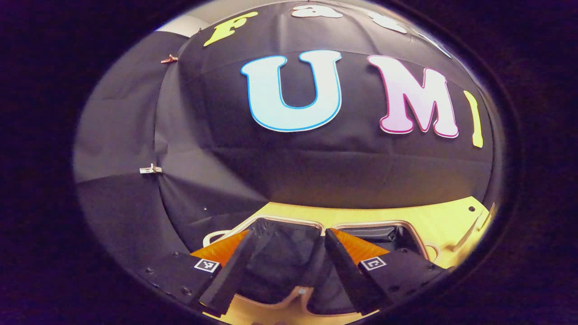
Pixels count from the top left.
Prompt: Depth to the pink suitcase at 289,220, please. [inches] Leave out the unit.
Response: 14.9

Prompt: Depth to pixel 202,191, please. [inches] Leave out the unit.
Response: 20.5

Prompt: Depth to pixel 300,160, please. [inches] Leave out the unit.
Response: 17.9

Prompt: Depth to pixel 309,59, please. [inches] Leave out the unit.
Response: 12.3

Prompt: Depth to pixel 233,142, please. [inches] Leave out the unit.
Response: 19.4

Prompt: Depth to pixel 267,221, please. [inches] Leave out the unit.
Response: 15.2

